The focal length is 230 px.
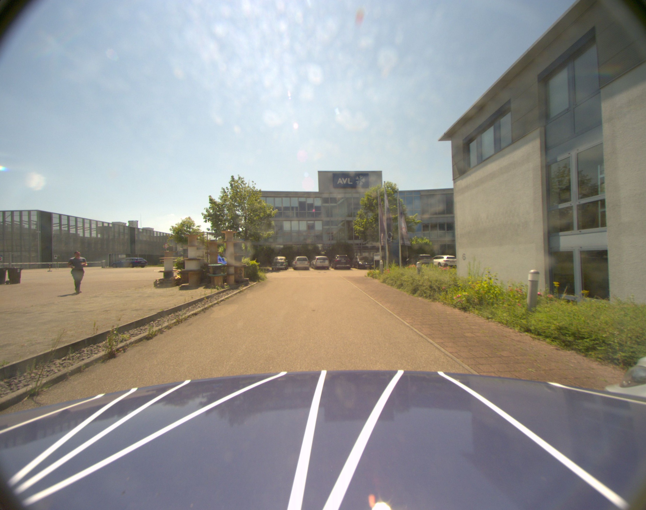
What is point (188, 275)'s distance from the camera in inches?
467

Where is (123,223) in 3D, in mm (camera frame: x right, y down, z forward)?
(-48708, -8358, 54931)

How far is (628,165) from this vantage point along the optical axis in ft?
19.8

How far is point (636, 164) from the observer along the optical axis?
5882 mm

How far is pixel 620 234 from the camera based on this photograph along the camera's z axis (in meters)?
6.25

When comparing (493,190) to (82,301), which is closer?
(82,301)

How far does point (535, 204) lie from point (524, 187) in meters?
0.93

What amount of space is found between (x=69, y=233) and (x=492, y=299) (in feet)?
192

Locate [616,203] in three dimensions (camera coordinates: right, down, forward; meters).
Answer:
(8.11, -1.49, 6.29)

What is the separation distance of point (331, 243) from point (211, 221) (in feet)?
56.4

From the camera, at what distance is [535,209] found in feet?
28.8

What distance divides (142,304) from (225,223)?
19840 mm

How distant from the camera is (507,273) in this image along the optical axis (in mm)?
10246

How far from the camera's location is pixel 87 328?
16.9ft

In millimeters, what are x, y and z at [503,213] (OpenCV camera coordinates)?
(8159, -1988, 10320)

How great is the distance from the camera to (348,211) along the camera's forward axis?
38.6 m

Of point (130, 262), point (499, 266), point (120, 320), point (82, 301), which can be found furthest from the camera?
point (130, 262)

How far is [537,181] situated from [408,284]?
6129 millimetres

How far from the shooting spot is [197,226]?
31226mm

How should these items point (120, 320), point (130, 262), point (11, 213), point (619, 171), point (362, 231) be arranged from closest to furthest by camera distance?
point (120, 320), point (619, 171), point (362, 231), point (130, 262), point (11, 213)

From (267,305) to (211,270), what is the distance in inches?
215

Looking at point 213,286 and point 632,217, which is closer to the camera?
point 632,217

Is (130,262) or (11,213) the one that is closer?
(130,262)
